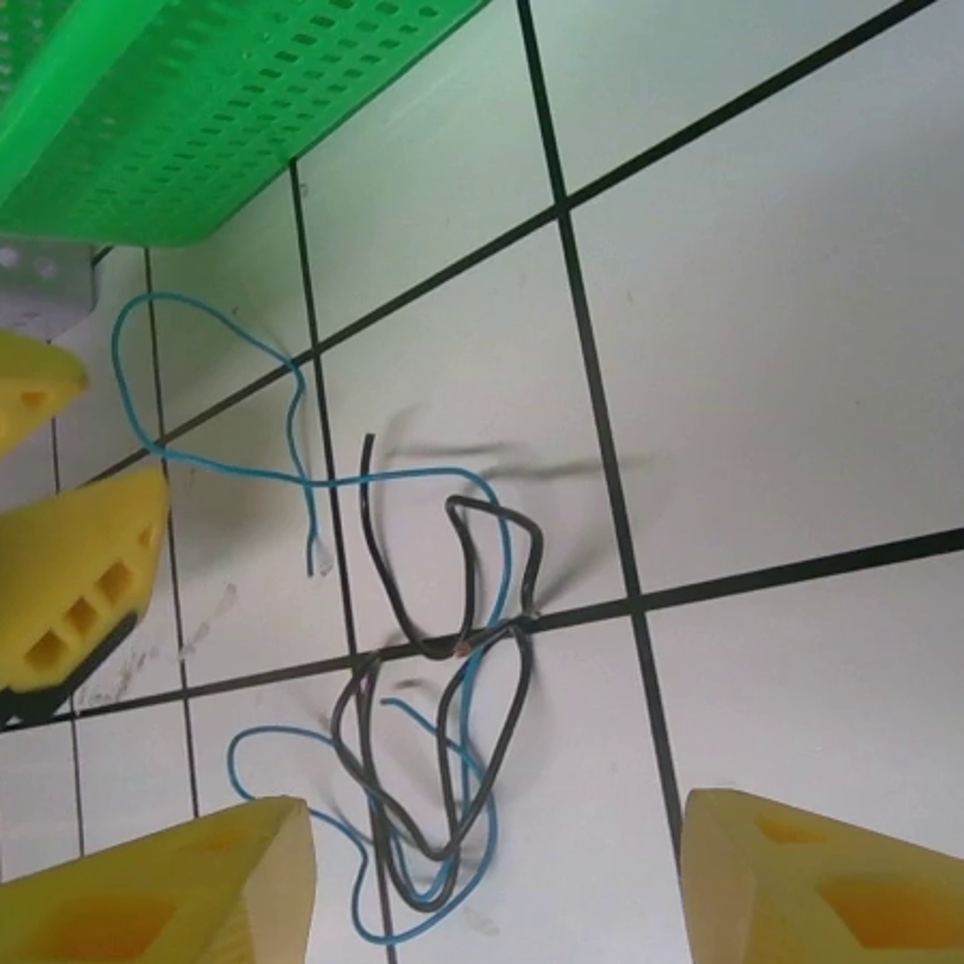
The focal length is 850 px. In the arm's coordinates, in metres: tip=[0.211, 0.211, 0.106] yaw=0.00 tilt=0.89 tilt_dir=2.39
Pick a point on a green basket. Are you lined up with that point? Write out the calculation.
Green basket: at (56, 119)
Spot straight below the gripper: (830, 730)
Gap right in the image ≈ -0.129 m
Gap up in the image ≈ 0.140 m
Image right, in the arm's axes = (cos(yaw), sin(yaw)) = (cos(0.00), sin(0.00)) = (1.000, 0.000)
Image up, in the arm's axes = (-sin(yaw), cos(yaw)) = (0.000, 1.000)
Move = gap right · image right + gap up · image up = -0.129 · (1.000, 0.000) + 0.140 · (0.000, 1.000) = (-0.129, 0.140) m
New position = tip + move = (0.211, 0.211) + (-0.129, 0.140) = (0.082, 0.351) m
Length of the move = √((-0.129)² + 0.140²) = 0.190 m
Lined up (within 0.02 m)? 0.190 ≥ 0.02, so no
